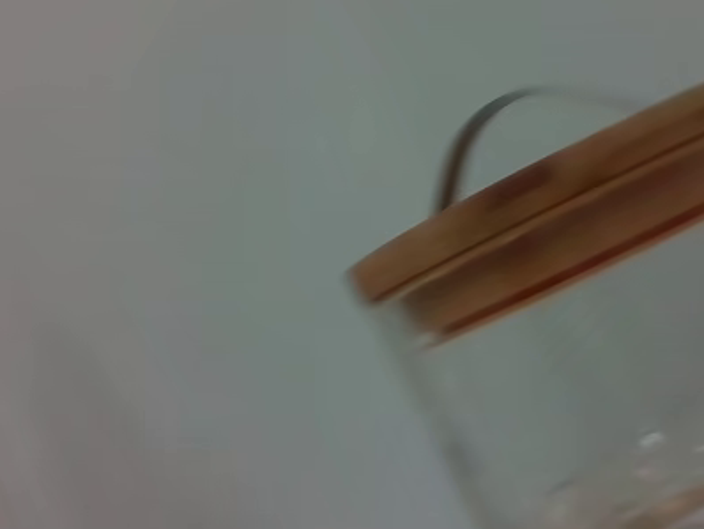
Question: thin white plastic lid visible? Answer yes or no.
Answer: no

